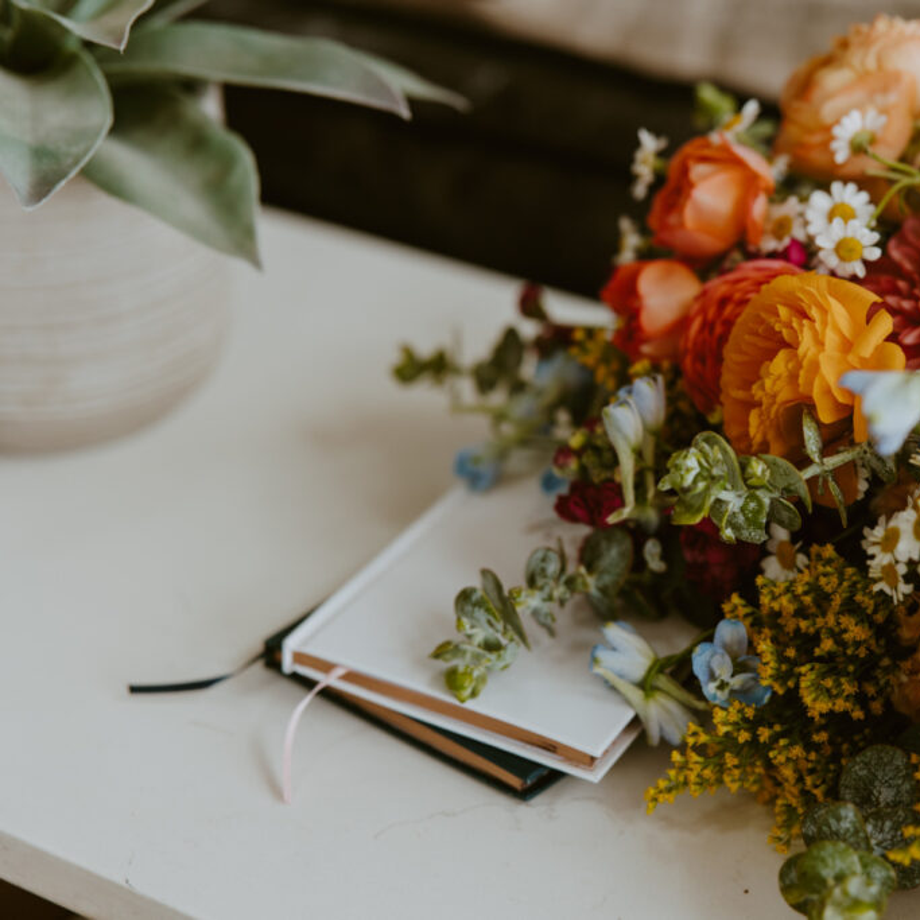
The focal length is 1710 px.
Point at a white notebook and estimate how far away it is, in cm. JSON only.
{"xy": [423, 618], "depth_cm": 55.5}
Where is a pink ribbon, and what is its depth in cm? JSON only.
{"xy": [292, 728], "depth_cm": 52.6}
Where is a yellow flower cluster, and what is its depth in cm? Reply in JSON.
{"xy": [807, 695], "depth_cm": 48.6}
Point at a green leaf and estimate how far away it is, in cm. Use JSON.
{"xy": [255, 63], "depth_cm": 60.3}
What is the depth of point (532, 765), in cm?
51.5
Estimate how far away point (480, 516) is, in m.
0.608
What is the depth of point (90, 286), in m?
0.593
